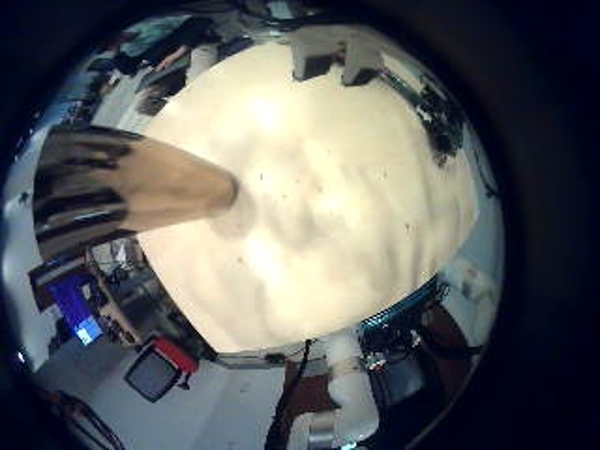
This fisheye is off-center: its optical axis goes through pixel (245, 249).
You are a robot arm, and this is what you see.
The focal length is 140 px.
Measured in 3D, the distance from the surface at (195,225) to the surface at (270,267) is 19.0cm.
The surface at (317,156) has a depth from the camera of 20.1cm.
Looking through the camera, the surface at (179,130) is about 24.4cm away.
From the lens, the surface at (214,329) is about 39.8cm away.
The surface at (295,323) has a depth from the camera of 31.4cm.
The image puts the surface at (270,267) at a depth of 28.7cm.
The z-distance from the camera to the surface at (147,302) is 166.1cm.
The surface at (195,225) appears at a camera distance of 30.6cm.
